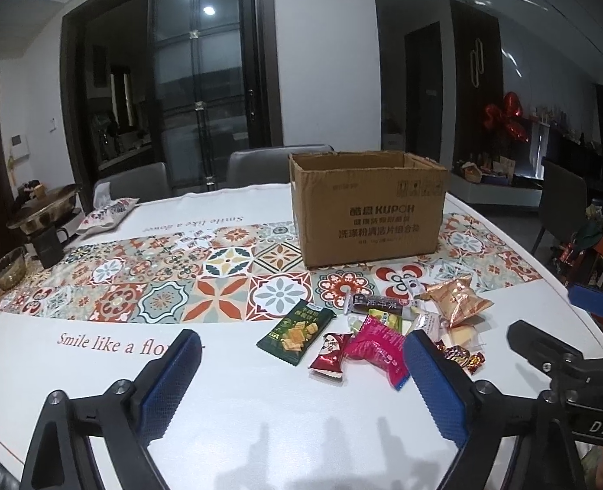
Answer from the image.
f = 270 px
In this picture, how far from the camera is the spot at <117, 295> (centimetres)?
37.1 centimetres.
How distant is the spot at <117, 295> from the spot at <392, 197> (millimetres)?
472 millimetres.
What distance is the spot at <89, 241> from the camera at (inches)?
22.8 inches.
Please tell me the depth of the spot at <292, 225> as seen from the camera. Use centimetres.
55.5 centimetres.
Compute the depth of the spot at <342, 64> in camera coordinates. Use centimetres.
126.8 centimetres.
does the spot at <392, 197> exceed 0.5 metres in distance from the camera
No.
